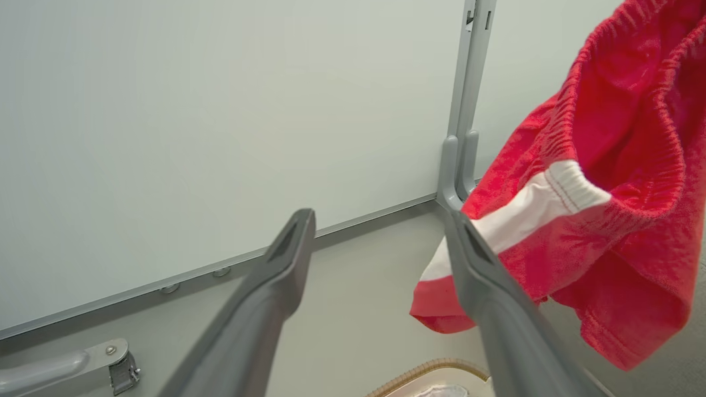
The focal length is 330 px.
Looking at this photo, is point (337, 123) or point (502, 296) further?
point (337, 123)

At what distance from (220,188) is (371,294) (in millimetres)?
385

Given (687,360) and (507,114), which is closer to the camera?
(687,360)

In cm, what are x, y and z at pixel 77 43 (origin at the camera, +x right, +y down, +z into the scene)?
(-36.5, -20.6, 44.7)

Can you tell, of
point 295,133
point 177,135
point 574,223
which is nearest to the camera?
point 574,223

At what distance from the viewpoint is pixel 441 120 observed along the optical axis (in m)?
0.772

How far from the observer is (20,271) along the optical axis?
53.7 cm

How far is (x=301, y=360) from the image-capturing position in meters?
0.593

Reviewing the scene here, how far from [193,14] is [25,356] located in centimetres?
72.6

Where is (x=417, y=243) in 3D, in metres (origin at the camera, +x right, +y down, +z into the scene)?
(0.171, 0.120, 0.851)

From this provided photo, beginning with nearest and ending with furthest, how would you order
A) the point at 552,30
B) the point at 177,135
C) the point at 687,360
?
the point at 687,360
the point at 177,135
the point at 552,30

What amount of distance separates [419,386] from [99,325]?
0.678 meters

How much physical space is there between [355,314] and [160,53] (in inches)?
22.40

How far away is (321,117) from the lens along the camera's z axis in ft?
2.112

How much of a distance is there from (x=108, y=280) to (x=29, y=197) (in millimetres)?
196

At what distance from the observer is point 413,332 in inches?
24.73

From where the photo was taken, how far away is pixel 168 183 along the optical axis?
58.0 cm

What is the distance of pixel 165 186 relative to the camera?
580 mm

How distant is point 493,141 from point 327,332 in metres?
0.658

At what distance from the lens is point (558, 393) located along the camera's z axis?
0.055 m

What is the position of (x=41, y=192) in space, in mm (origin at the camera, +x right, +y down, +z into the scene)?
(-479, -10, 503)

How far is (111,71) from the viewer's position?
18.77 inches

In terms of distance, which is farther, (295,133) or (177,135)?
(295,133)
